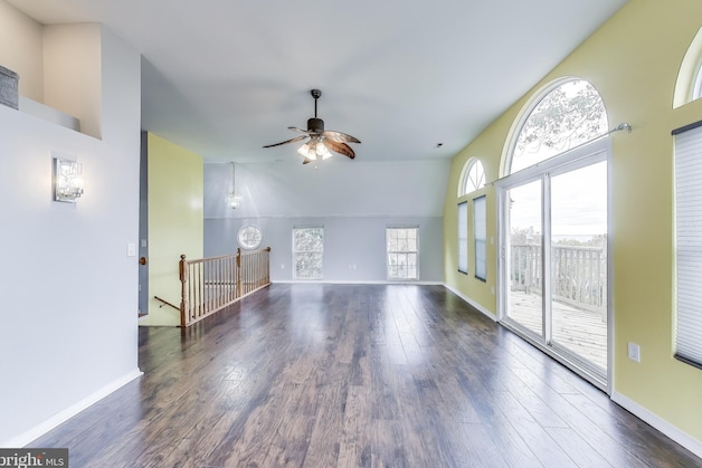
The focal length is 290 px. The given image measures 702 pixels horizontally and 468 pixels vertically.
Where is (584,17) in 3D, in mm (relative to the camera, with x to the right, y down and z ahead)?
(1768, -1646, 2227)

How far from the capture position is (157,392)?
7.73ft

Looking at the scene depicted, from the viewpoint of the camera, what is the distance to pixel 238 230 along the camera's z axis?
8.16 m

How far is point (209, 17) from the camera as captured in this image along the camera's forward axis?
2168 mm

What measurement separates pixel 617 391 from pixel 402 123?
12.2ft

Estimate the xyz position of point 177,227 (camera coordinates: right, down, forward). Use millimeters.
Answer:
(-2973, -115, 4950)

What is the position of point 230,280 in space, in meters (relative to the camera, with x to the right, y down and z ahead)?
(-2.39, 0.93, 5.75)

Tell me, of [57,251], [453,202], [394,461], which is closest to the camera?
[394,461]

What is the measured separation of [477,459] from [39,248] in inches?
118

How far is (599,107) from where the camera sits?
254 centimetres

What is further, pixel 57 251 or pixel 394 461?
pixel 57 251

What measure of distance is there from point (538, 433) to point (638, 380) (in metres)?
0.87

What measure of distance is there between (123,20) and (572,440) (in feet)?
14.2

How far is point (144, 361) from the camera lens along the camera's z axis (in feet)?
9.77

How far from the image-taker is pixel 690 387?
1.72 metres

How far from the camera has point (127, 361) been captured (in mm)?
2541

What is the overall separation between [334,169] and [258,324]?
396 cm

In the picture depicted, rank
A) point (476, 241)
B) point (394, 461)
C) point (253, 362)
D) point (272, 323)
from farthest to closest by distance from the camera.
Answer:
1. point (476, 241)
2. point (272, 323)
3. point (253, 362)
4. point (394, 461)

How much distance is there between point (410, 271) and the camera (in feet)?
25.9

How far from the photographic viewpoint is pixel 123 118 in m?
2.51

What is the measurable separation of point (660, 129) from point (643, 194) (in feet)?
1.41

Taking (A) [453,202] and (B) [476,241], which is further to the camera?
(A) [453,202]

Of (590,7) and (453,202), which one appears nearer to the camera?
(590,7)
